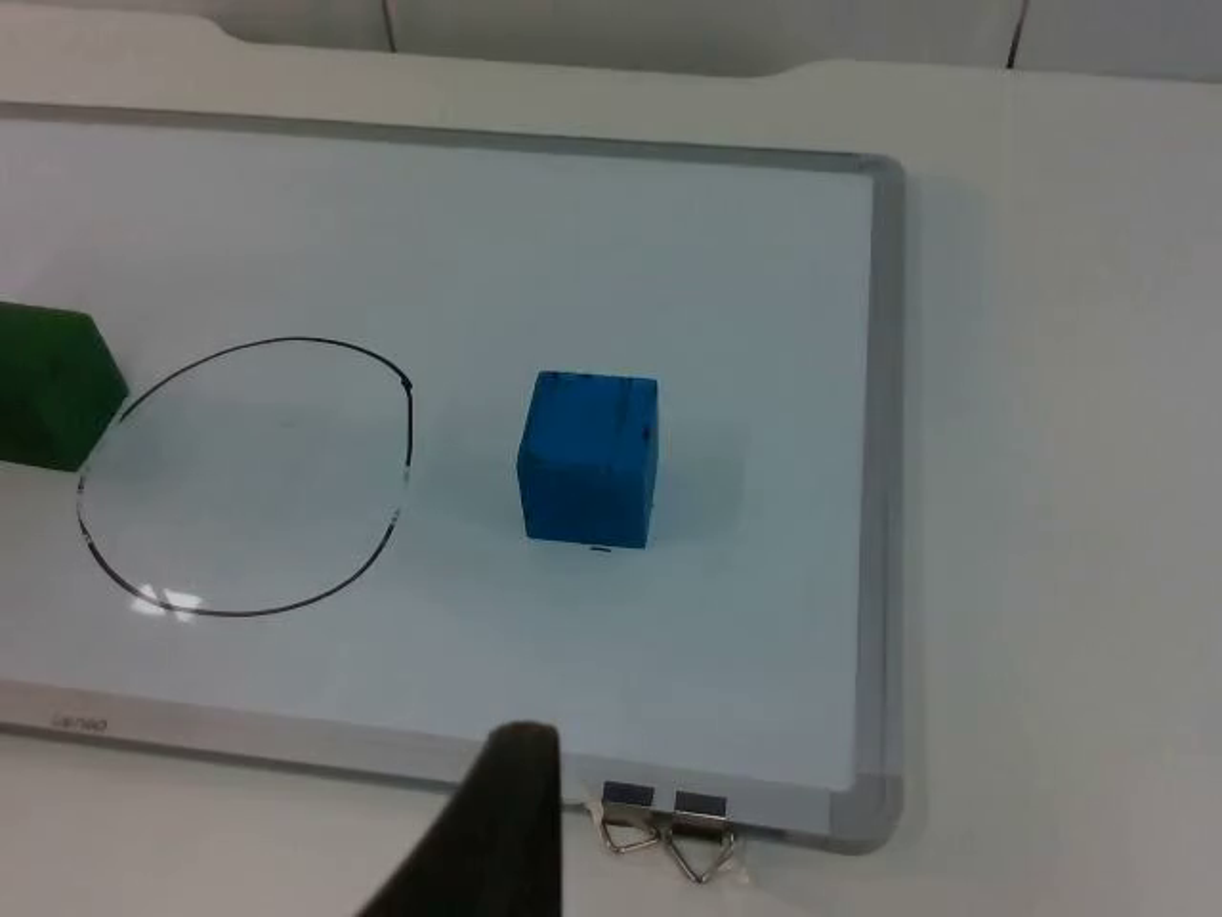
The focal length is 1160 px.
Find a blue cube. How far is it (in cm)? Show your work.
Position in the image: (589, 461)
Edges: (581, 544), (593, 374)
Size in pixels = √((593 - 581)² + (544 - 374)²) = 170 px
Actual size ≈ 6.8 cm
Distance = focal length · actual size / size in pixels = 1160 · 6.8 / 170 = 46.4 cm
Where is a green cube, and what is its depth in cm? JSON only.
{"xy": [52, 388], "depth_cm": 48.9}
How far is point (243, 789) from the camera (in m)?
0.414
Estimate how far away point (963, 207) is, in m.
0.615
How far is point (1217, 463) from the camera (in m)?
0.494
